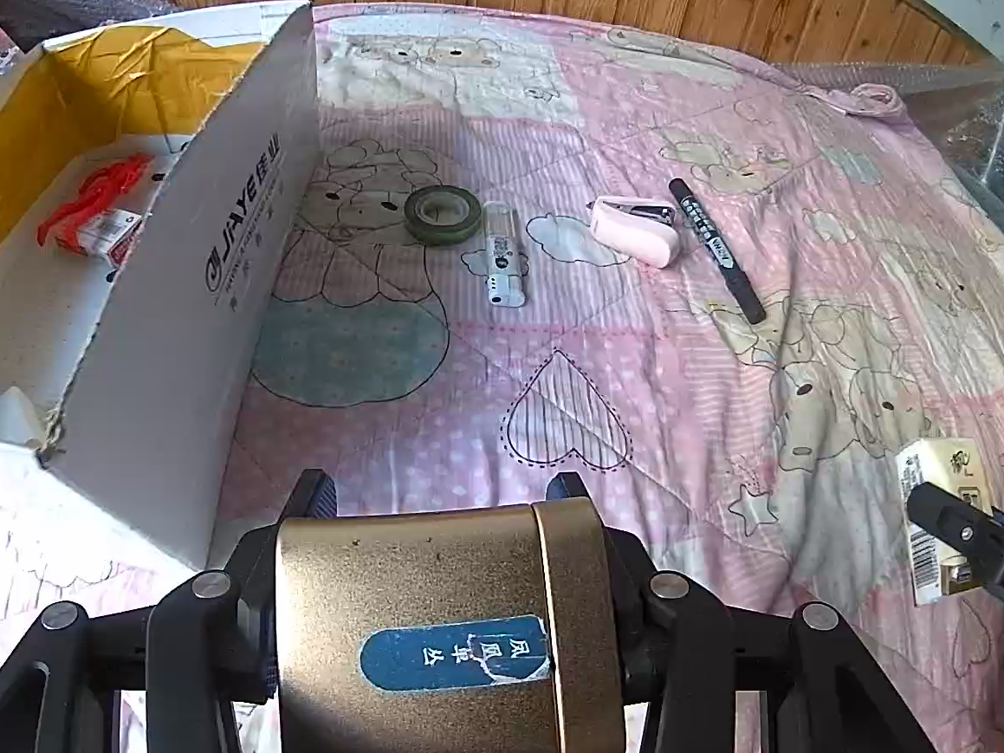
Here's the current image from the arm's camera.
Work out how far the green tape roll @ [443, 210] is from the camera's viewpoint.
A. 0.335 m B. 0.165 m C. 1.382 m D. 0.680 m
A
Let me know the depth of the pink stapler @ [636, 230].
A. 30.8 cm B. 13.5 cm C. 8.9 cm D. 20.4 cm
A
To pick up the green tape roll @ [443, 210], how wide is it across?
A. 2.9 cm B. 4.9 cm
B
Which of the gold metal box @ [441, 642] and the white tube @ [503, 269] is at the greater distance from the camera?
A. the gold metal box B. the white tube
B
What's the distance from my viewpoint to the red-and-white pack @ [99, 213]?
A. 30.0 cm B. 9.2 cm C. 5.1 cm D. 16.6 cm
A
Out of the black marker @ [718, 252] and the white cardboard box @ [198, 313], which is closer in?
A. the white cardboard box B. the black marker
A
